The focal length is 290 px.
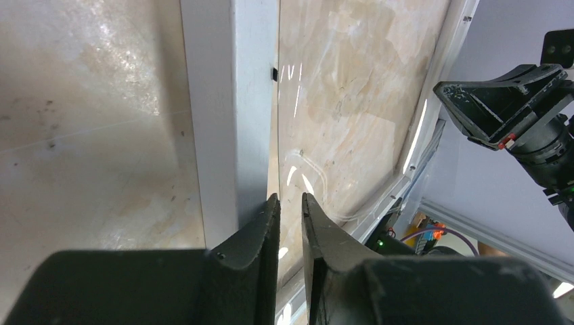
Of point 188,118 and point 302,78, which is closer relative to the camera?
point 188,118

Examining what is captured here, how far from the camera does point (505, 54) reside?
0.468 m

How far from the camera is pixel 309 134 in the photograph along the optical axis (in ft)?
0.628

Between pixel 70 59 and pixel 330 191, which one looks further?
pixel 330 191

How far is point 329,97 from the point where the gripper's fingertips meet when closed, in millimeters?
79

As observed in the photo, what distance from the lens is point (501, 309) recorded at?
30 millimetres

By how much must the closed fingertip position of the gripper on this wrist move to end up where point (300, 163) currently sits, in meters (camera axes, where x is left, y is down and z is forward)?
(-0.006, -0.019, 0.048)

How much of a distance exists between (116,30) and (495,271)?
10.0cm

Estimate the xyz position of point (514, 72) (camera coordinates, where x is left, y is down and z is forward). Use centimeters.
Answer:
(-26.0, -10.6, 33.8)

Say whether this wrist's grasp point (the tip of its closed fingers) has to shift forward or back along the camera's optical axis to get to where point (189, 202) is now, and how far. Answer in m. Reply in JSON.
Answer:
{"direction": "back", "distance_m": 0.018}

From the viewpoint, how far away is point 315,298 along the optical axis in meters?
0.076

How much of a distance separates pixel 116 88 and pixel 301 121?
10.8cm

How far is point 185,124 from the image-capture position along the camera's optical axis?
4.43 inches

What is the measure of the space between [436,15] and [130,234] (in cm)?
33.6

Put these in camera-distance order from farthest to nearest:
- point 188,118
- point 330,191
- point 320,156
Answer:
point 330,191
point 320,156
point 188,118

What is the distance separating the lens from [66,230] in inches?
3.66

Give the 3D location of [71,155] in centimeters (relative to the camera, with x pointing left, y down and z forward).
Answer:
(6.5, -0.2, 8.5)

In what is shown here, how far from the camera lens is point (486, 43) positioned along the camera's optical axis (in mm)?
473

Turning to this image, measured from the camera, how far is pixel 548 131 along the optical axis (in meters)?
0.321

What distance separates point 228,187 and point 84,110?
0.175ft

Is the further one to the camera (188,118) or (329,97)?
(329,97)

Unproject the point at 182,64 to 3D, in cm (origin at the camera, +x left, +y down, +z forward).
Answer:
(3.8, -3.4, 10.1)

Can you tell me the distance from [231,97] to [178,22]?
3.0cm

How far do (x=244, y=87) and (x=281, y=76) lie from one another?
0.175 feet

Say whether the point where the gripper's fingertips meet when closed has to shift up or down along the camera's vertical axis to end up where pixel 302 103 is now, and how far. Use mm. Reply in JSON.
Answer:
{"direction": "up", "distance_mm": 53}

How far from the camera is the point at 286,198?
20.4 cm

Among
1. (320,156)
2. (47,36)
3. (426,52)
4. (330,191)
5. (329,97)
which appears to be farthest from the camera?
(426,52)
